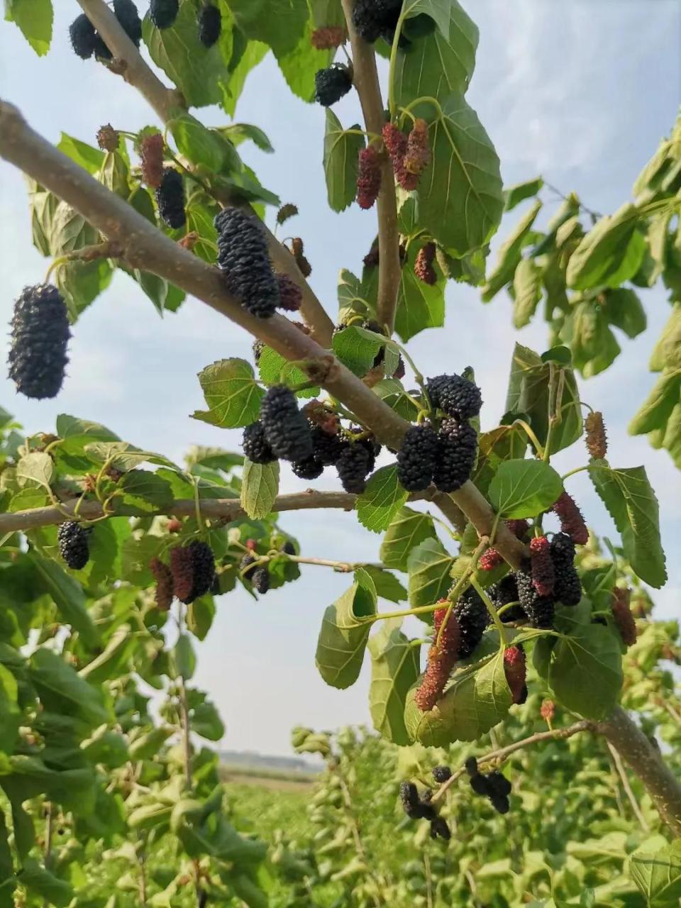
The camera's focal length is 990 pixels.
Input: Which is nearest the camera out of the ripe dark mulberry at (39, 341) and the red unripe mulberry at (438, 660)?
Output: the ripe dark mulberry
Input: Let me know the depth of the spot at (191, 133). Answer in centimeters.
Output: 33.1 cm
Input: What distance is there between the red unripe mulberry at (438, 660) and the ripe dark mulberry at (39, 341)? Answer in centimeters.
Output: 15.0 cm
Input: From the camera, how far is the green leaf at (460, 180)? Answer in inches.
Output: 13.3 in
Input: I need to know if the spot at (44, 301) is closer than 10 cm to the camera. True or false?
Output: false
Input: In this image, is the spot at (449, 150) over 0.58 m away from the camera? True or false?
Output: false
